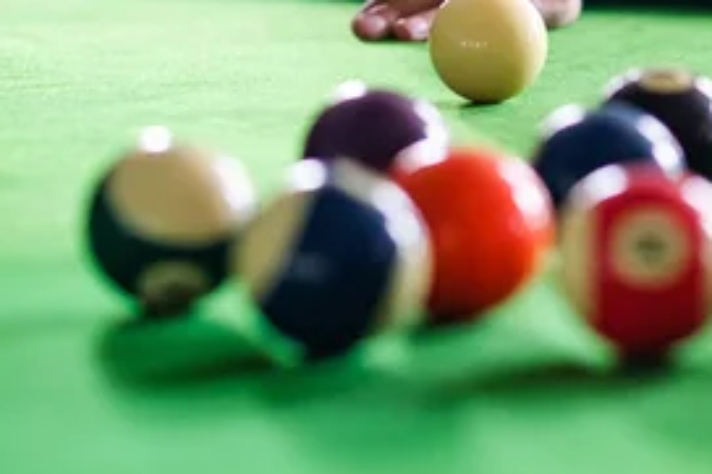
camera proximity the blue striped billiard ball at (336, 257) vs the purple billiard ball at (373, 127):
the blue striped billiard ball
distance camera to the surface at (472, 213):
94.8cm
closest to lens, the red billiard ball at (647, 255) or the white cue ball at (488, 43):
the red billiard ball
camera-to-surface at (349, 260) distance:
89.2cm
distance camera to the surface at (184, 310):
96.1cm
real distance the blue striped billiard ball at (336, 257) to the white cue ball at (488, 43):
54.0cm
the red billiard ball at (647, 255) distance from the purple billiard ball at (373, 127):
22.7cm
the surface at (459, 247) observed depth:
94.1cm
